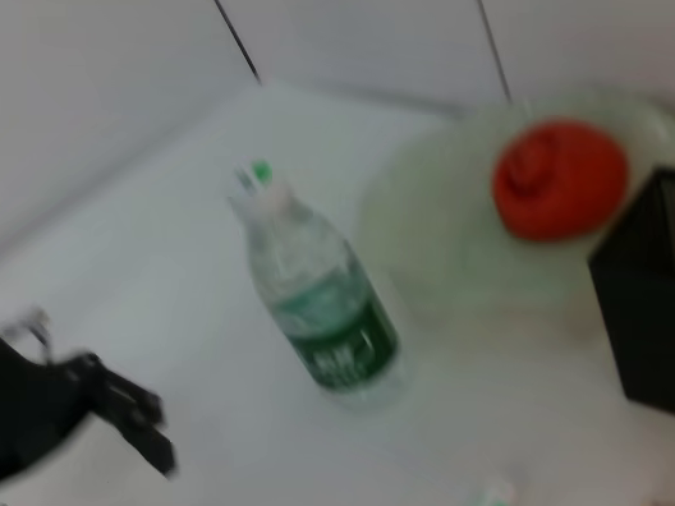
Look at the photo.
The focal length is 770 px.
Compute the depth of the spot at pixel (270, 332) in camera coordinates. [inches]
about 22.1 in
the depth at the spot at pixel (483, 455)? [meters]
about 0.421 m
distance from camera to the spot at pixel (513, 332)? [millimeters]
about 477 mm
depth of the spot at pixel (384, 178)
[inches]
about 22.4 in
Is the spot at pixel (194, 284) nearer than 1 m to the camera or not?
yep
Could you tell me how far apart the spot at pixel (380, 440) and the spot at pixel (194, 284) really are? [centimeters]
about 25.5 cm
